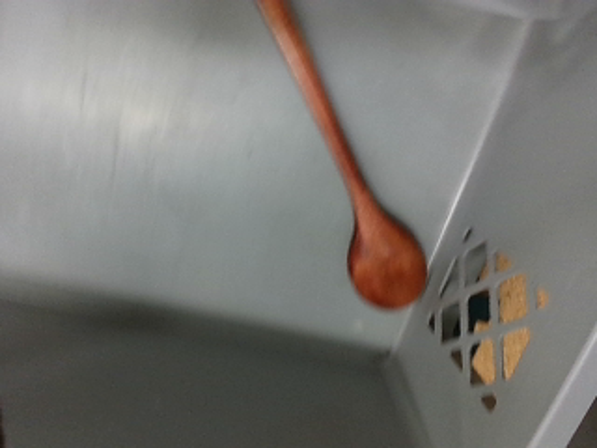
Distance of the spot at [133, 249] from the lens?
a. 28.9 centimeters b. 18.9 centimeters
a.
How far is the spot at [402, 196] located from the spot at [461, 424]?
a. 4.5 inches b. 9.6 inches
a.
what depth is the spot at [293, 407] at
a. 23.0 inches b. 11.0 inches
b.
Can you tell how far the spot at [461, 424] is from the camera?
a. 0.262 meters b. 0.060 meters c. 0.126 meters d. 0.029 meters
a.
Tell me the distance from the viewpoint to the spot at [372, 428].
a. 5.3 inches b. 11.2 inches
b.
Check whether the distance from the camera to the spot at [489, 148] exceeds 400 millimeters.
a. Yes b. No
b.
